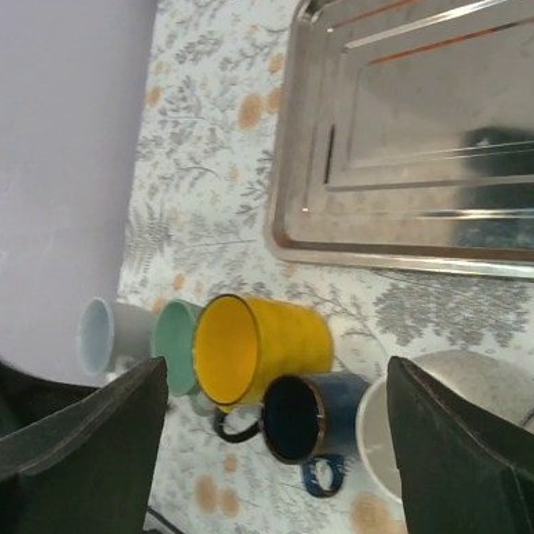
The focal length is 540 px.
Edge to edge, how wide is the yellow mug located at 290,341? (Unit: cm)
My estimate is 7.2 cm.
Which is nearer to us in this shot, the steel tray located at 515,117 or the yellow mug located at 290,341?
Closer: the steel tray
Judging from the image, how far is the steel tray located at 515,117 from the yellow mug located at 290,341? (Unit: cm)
I'd say 22.4 cm.
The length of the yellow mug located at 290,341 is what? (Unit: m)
I'd put the yellow mug located at 290,341 at 0.112 m.
